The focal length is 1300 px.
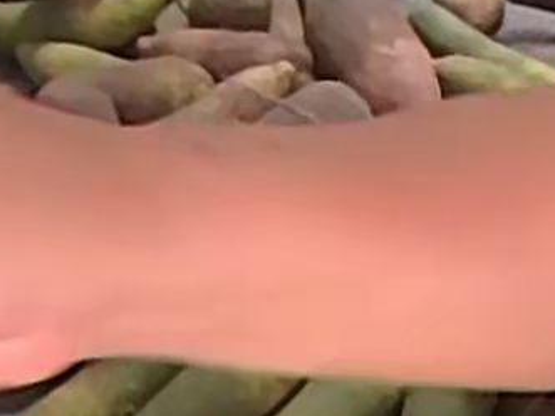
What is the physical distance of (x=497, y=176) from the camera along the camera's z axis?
296 millimetres

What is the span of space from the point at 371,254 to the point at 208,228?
4.2 cm

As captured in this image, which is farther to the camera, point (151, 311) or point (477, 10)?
point (477, 10)

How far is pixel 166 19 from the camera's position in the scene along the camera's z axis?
1.190m

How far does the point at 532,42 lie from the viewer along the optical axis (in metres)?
1.291

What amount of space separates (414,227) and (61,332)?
0.273ft

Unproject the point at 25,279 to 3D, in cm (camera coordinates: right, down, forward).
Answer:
(-4.6, 1.3, 24.0)

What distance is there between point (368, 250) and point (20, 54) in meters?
0.959

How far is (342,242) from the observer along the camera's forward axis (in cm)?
28.3

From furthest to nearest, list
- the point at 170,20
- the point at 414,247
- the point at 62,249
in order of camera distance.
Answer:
the point at 170,20 → the point at 414,247 → the point at 62,249

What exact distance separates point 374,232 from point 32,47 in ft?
3.088

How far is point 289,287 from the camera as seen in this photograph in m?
0.281

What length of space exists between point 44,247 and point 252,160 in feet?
0.168

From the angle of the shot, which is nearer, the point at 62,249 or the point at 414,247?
the point at 62,249

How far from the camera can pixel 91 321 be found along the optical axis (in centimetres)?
25.9

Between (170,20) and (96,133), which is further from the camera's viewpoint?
(170,20)

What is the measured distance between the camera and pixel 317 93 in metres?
0.908

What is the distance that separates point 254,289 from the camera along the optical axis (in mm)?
277

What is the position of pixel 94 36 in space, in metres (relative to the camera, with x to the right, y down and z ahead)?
(-0.169, -0.159, 1.197)

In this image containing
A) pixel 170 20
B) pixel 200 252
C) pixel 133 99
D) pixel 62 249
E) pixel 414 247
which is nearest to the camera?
pixel 62 249

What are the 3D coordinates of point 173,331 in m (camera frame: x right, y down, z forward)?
(-0.022, 0.026, 0.276)

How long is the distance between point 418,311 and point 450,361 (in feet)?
0.070

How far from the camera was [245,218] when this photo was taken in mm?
267
